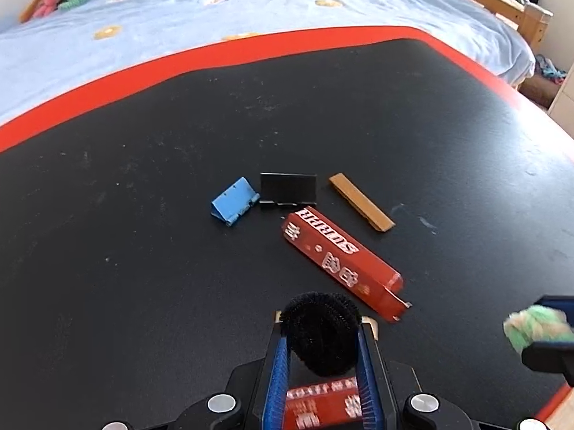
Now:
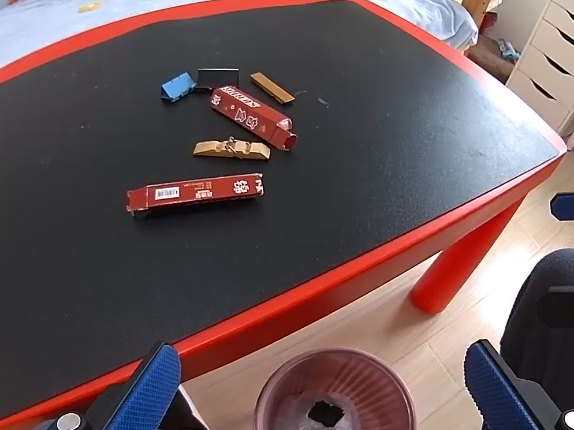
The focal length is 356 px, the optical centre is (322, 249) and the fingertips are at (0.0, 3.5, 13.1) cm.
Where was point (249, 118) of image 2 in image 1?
[344, 270]
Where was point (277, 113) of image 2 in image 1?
[381, 263]
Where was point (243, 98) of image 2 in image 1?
[332, 235]
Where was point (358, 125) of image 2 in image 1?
[472, 263]
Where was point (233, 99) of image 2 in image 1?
[318, 235]
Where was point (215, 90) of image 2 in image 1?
[288, 214]
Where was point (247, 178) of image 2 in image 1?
[358, 389]
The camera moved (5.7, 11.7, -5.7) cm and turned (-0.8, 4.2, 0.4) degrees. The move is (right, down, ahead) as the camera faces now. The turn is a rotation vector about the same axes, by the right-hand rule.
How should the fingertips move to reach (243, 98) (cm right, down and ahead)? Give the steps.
In image 1: (332, 235)
Lens distortion: too large to triangulate
Estimated depth ≈ 28.0 cm
Right of the camera ≈ -6.7 cm
Down from the camera ≈ -12.9 cm
From the fingertips = (right, down, depth) - fingertips = (-6.7, -12.9, 28.0) - (0.0, 3.5, 13.1) = (-6.7, -16.4, 14.9) cm
Would the fingertips close on that exact spot? no
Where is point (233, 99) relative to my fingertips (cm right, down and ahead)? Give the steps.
In image 1: (318, 235)
Lens distortion: too large to triangulate
Estimated depth ≈ 27.8 cm
Right of the camera ≈ -7.6 cm
Down from the camera ≈ -12.8 cm
From the fingertips = (right, down, depth) - fingertips = (-7.6, -12.8, 27.8) - (0.0, 3.5, 13.1) = (-7.6, -16.3, 14.7) cm
Would the fingertips close on that exact spot? no
